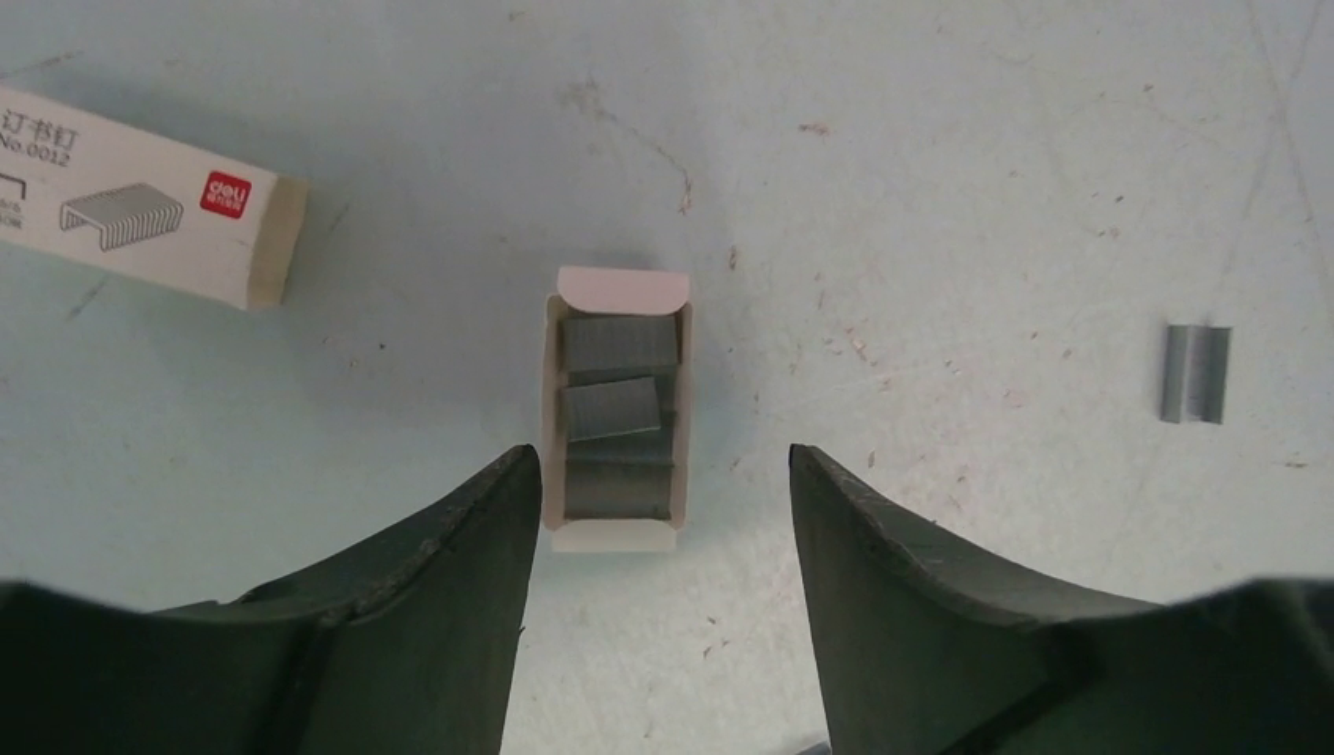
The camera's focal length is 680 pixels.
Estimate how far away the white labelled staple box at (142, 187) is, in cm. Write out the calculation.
Actual size ≈ 2.9 cm
Edges: (117, 272), (157, 137)
Size in the image = √((157 − 117)² + (272 − 137)²) = 141 px
Depth = focal length × actual size / size in the image = 680 × 2.9 / 141 = 14.0 cm
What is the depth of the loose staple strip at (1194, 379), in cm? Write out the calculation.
Actual size ≈ 2.6 cm
Edges: (1191, 420), (1199, 325)
Size in the image = √((1199 − 1191)² + (420 − 325)²) = 95 px
Depth = focal length × actual size / size in the image = 680 × 2.6 / 95 = 18.6 cm
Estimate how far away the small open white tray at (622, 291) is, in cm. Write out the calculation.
Actual size ≈ 6.7 cm
Edges: (616, 269), (616, 551)
Size in the image = 551 − 269 = 282 px
Depth = focal length × actual size / size in the image = 680 × 6.7 / 282 = 16.2 cm
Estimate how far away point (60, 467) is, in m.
0.16
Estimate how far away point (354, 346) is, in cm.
16.0
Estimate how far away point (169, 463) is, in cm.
15.8
